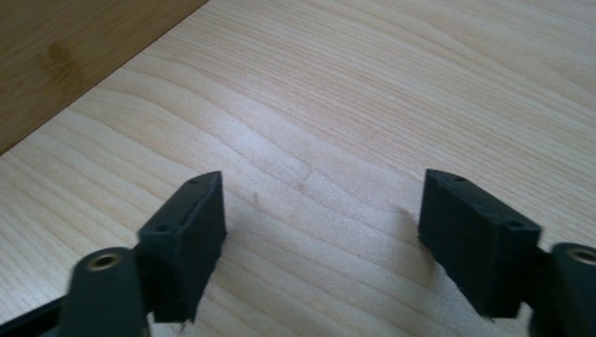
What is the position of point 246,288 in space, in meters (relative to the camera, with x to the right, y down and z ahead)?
(-0.016, 0.038, 0.097)

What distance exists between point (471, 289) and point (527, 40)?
0.15 meters

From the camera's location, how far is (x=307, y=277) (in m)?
0.10

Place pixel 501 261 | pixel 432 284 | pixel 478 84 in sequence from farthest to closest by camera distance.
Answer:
pixel 478 84 → pixel 432 284 → pixel 501 261

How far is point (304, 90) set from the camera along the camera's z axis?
13.8 cm

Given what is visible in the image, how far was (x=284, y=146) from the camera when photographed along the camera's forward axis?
0.12m

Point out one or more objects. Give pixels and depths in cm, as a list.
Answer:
- box wall (62, 63): 12.3 cm

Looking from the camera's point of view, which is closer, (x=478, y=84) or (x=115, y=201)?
(x=115, y=201)

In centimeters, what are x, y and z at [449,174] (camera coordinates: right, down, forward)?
(4.2, 0.2, 8.4)

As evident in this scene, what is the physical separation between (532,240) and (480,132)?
7.8cm

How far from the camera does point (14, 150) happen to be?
12.1cm

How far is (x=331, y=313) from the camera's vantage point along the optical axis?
0.09 meters

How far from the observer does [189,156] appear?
12.0 centimetres

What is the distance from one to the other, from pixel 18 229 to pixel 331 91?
12.9cm

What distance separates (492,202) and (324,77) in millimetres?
94

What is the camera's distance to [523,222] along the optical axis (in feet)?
0.20

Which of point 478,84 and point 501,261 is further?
point 478,84

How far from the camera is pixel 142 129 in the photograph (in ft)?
0.42
